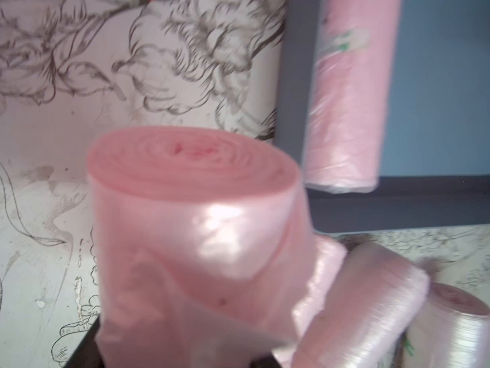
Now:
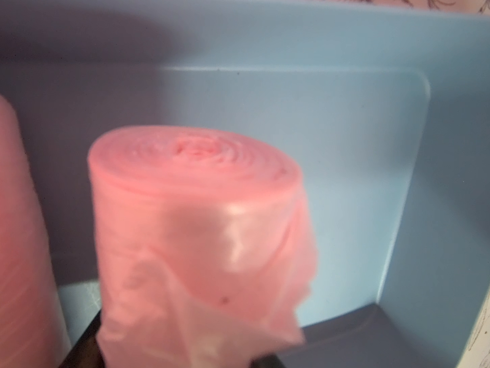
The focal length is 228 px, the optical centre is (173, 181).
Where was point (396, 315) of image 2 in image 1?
out of view
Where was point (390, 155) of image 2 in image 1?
out of view
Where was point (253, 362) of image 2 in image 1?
on the gripper
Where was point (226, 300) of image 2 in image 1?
moved
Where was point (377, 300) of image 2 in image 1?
out of view
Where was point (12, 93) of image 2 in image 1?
out of view
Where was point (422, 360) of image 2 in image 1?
out of view
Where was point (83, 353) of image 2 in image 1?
on the gripper
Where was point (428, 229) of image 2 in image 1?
out of view
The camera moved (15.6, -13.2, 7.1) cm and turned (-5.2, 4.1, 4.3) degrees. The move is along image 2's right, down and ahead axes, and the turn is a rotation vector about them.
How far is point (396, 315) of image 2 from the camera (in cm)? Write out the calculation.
In image 1: out of view, so can't triangulate
Estimated depth ~ 15.4 cm
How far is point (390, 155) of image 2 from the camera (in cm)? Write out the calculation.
In image 1: out of view, so can't triangulate
Estimated depth ~ 12.9 cm
